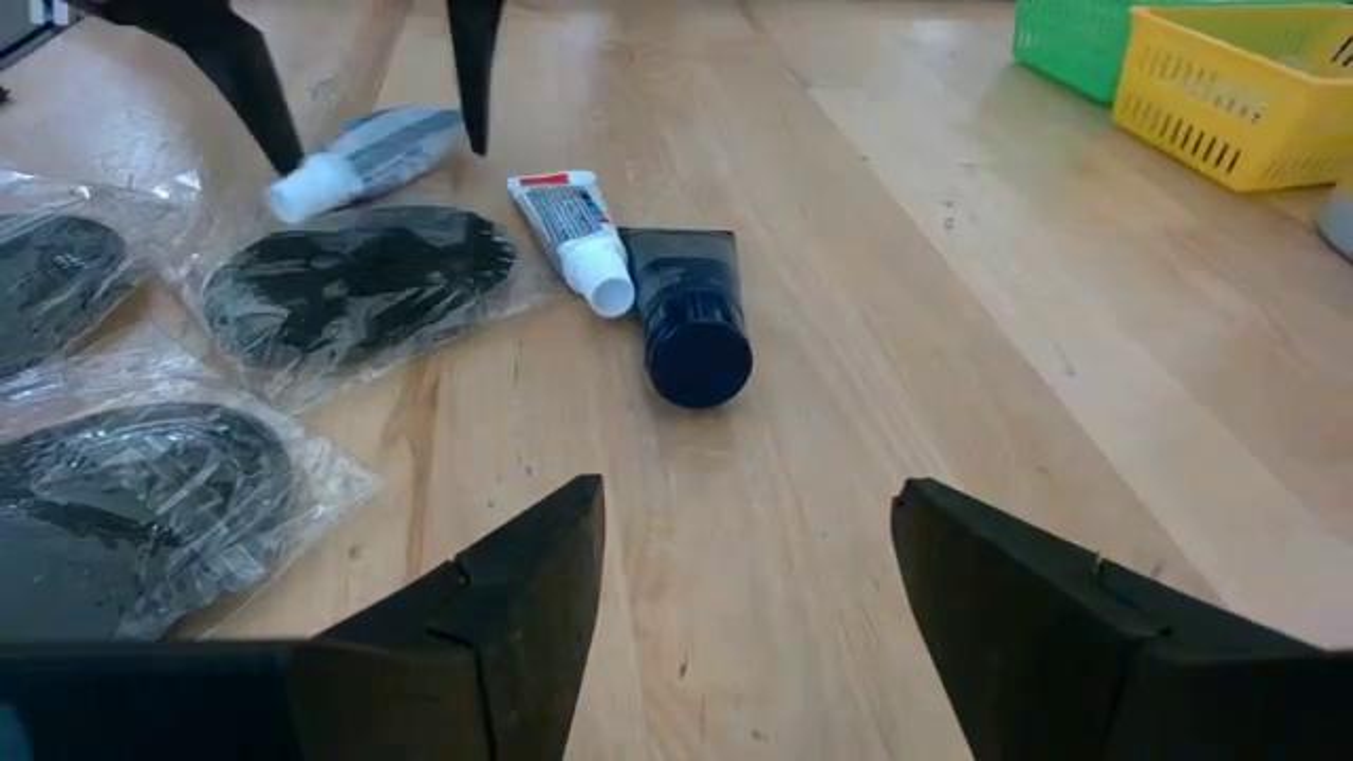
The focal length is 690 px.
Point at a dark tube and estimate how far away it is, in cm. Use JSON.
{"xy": [688, 307], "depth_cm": 19.7}
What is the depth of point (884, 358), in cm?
22.7
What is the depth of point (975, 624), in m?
0.08
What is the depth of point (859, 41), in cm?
47.6
